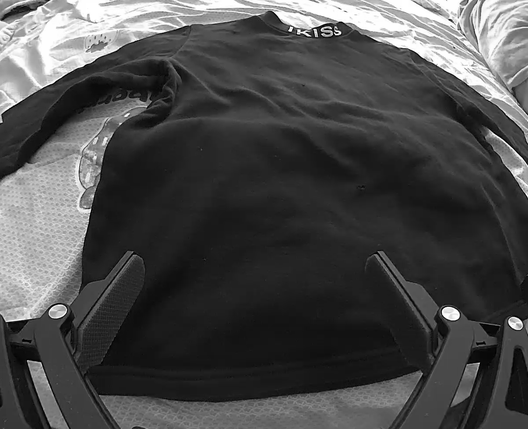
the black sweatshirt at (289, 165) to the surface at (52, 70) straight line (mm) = 365
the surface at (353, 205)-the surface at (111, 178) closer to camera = surface at (111, 178)
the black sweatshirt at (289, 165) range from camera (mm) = 197
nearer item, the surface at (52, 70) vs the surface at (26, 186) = surface at (26, 186)
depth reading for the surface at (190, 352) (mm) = 134
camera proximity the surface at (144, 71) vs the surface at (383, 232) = surface at (383, 232)
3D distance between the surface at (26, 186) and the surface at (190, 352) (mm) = 191
